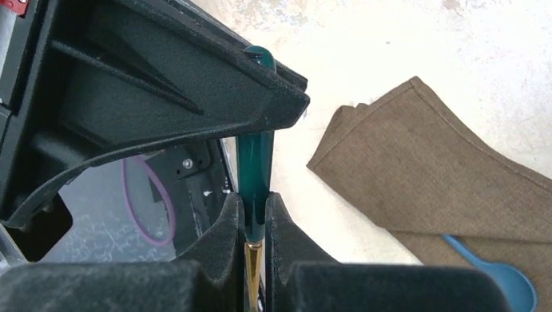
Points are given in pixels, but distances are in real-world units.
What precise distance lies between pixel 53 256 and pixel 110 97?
613mm

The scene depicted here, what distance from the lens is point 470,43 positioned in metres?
0.339

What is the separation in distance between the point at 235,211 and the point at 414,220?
0.826ft

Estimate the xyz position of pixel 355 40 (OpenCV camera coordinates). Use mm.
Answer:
(86, -127, 388)

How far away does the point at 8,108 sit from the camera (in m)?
0.104

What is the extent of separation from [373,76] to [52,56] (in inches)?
12.98

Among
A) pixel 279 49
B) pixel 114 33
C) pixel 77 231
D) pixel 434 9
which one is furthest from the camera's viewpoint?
pixel 77 231

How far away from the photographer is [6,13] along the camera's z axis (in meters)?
0.093

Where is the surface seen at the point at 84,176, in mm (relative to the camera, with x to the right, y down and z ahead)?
(-323, 35, 566)

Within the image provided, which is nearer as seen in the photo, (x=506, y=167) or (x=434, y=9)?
(x=506, y=167)

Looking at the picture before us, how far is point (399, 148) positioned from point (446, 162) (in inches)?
1.68

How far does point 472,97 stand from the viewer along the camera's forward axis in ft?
1.099

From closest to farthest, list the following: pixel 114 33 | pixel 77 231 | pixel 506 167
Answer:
pixel 114 33, pixel 506 167, pixel 77 231

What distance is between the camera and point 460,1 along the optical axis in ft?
1.131

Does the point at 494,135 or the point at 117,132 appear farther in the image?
the point at 494,135

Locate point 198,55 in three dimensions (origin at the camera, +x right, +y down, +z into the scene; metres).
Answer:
(-0.025, -0.032, 0.110)

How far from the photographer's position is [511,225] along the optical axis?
0.279m

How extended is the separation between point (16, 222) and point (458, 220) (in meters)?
0.308

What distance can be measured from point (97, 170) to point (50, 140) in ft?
1.601

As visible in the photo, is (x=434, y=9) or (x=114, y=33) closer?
(x=114, y=33)

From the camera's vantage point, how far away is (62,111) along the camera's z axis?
118 mm

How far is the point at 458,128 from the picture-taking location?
0.336 m

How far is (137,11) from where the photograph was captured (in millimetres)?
98
